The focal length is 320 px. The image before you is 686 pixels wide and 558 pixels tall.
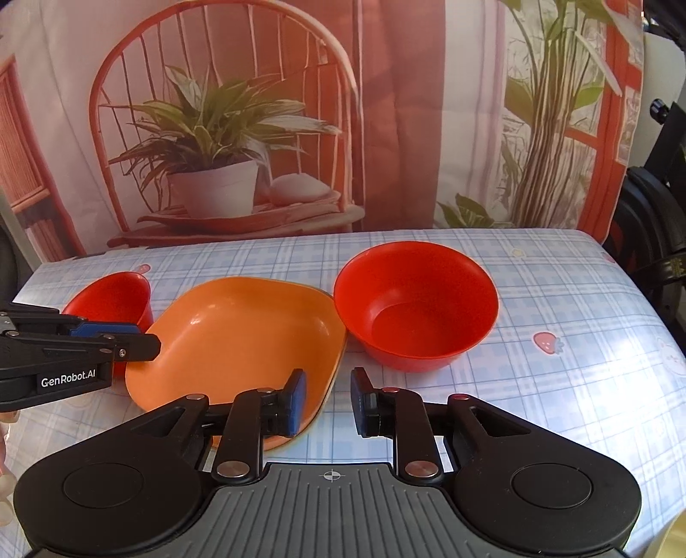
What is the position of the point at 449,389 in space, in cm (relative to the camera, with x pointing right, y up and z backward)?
(8.8, -6.5, -21.8)

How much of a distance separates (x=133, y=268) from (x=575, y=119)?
2.256 feet

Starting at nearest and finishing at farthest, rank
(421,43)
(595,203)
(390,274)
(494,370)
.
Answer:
(494,370) < (390,274) < (421,43) < (595,203)

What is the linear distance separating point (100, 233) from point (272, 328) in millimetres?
487

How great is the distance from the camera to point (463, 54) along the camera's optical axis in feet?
0.97

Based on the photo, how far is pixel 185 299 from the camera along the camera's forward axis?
234 mm

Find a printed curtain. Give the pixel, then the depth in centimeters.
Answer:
(377,107), 36.8 centimeters

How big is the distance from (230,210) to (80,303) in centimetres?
27.5

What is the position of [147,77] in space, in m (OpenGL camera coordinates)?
(-0.249, 0.304, -0.307)

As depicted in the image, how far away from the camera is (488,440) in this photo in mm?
62

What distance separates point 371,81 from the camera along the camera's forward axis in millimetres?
339

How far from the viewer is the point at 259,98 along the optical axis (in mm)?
351

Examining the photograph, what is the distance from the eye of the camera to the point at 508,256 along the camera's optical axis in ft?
1.06

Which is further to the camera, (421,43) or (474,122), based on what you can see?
(474,122)

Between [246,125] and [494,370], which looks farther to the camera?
[246,125]

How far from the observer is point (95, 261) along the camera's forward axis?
1.320 ft

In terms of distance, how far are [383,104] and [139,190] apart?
1.305 ft

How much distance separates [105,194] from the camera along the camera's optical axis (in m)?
0.44
